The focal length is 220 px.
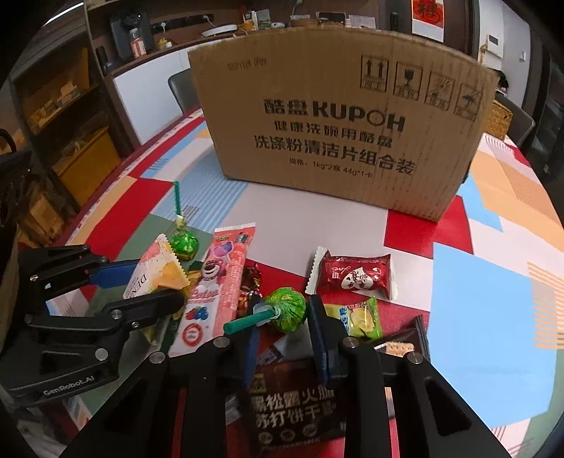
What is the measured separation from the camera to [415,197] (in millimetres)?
159

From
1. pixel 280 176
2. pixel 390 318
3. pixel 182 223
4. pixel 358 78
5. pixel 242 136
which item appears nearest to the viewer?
pixel 358 78

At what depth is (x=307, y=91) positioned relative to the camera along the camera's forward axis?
121mm

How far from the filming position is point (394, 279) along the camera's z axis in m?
0.15

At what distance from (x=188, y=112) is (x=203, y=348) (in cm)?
55.1

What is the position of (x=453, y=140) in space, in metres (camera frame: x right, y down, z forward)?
(0.114, -0.070, 0.103)

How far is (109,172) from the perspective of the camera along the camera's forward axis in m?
0.77

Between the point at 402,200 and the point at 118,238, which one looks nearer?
the point at 402,200

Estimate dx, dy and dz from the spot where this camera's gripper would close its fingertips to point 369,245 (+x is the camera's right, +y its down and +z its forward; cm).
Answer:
(6.8, -3.4, 3.9)

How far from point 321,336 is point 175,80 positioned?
933 millimetres

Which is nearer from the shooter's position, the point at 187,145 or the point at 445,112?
the point at 445,112

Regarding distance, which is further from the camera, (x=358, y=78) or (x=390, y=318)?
(x=390, y=318)

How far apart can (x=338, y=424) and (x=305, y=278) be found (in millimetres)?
104

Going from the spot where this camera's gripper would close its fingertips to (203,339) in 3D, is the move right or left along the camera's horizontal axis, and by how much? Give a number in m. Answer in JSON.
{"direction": "left", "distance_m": 0.046}

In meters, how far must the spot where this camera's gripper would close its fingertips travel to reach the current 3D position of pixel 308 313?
0.02

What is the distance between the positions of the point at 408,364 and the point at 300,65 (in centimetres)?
17.0

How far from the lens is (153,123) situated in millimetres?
779

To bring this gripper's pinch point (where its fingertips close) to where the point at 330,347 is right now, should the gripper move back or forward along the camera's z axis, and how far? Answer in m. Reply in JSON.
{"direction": "back", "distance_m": 0.054}

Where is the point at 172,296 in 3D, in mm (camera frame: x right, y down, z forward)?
(-70, 33, 119)

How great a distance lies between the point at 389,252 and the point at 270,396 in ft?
0.45

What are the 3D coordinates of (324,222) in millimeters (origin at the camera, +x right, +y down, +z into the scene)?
(34, -18, 187)

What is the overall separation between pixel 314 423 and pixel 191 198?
0.24 metres

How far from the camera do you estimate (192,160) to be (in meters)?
0.28

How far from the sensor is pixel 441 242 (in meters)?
0.16

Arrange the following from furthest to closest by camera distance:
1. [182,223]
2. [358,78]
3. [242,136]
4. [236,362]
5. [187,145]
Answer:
1. [187,145]
2. [242,136]
3. [182,223]
4. [358,78]
5. [236,362]

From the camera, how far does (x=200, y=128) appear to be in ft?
1.15

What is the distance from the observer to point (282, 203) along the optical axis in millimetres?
205
